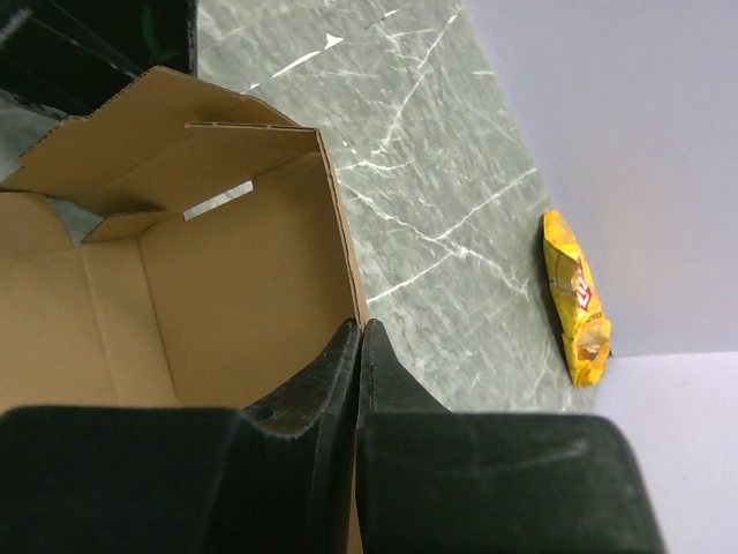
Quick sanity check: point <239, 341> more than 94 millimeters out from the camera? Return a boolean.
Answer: true
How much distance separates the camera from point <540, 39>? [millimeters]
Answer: It's roughly 572 millimeters from the lens.
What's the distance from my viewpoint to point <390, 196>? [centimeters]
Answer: Somewhere near 39.8 centimeters.
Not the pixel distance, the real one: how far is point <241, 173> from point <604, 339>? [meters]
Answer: Roughly 0.636 meters in a straight line.
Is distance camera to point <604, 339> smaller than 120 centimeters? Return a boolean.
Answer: true
